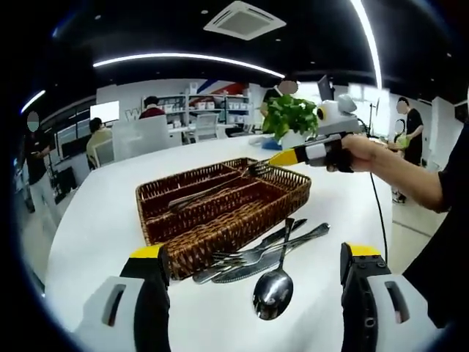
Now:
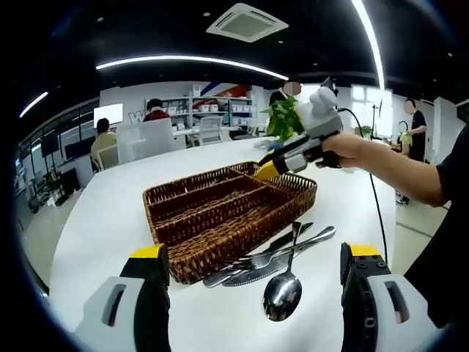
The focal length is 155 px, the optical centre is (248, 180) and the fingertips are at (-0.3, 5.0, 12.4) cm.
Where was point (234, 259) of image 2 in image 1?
[225, 255]
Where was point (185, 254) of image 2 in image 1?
[175, 250]
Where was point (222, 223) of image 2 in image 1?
[213, 218]
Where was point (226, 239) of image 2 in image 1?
[215, 234]
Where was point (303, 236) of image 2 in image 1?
[295, 232]
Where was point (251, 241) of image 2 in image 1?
[242, 237]
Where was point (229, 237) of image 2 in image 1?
[218, 232]
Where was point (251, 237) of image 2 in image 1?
[242, 233]
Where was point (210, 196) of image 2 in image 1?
[203, 191]
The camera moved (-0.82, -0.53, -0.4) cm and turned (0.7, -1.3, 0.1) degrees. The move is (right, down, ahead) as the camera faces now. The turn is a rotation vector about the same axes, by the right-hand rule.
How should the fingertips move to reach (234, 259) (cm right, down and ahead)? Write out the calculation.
In image 1: (225, 255)
Lens distortion: small
With the camera's turn undone = (225, 255) rotated by (-0.7, 1.3, -0.1) degrees = (229, 257)
Disparity in x = 229 − 234 = -5 px, too small to triangulate
Depth by eye ≈ 20.2 cm
Right of the camera ≈ -2.1 cm
Down from the camera ≈ 11.4 cm
From the fingertips = (right, down, depth) − fingertips = (-2.1, 11.4, 20.2) − (-0.3, 5.0, 12.4) = (-1.8, 6.4, 7.8) cm
Between the fingers? no
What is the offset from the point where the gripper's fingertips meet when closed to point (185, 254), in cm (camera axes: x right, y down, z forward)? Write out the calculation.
In image 1: (175, 250)
Lens distortion: too large to triangulate
Depth by eye ≈ 20.5 cm
Right of the camera ≈ -9.8 cm
Down from the camera ≈ 11.5 cm
From the fingertips = (right, down, depth) − fingertips = (-9.8, 11.5, 20.5) − (-0.3, 5.0, 12.4) = (-9.5, 6.5, 8.1) cm
Between the fingers? no
